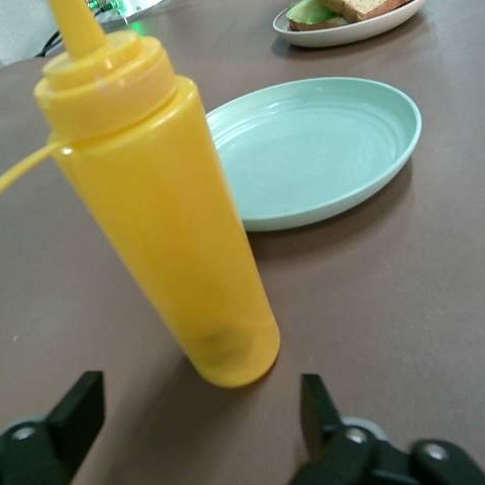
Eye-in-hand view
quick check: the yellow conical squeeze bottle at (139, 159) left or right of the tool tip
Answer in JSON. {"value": "left"}
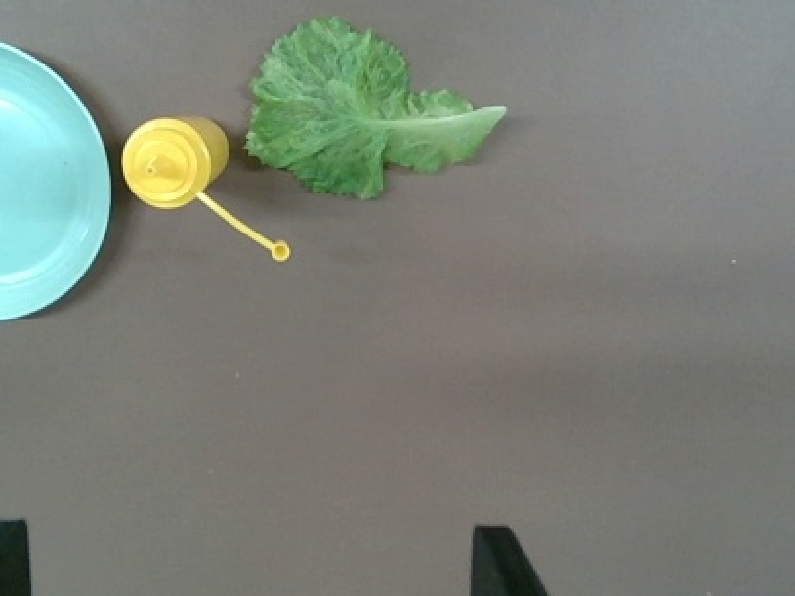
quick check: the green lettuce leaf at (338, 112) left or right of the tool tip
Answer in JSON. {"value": "right"}
